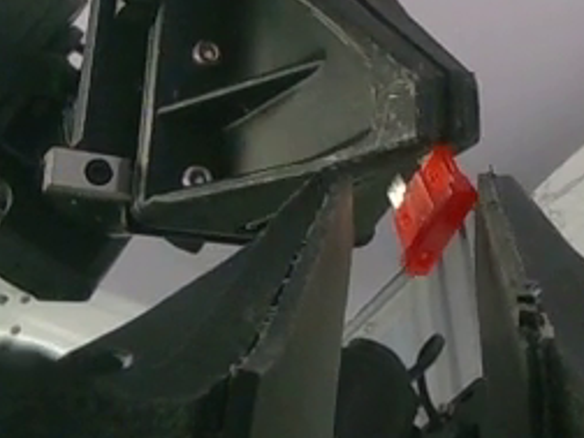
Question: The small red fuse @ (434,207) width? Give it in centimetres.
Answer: 1.7 cm

